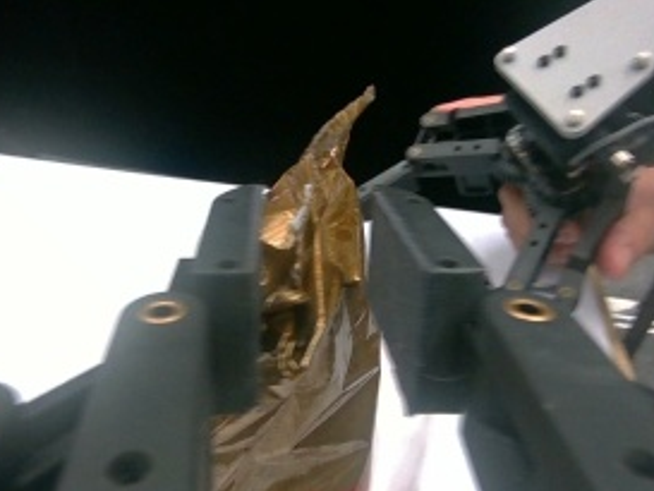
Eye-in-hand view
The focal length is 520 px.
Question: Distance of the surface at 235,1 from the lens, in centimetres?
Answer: ~91.5 centimetres

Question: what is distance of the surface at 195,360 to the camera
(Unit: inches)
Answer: ~2.6 inches

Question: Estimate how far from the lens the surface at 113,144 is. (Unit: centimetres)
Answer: ~115.2 centimetres

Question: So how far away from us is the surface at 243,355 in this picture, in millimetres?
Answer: ~84 millimetres

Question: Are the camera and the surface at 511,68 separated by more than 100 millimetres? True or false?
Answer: true

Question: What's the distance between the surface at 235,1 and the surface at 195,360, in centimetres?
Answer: ~97.5 centimetres

